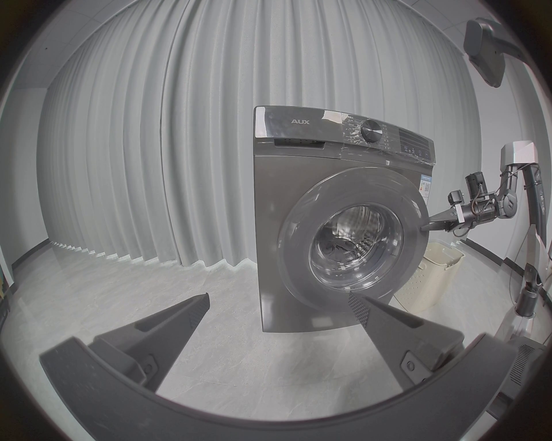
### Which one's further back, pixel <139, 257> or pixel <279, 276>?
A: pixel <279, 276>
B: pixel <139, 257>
B

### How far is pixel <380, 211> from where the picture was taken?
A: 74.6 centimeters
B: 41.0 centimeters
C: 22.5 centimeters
B

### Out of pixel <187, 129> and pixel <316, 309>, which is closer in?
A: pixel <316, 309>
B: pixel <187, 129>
A

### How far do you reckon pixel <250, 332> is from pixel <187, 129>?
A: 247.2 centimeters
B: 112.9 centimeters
B

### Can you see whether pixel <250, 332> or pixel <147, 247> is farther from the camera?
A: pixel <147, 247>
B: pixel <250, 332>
A

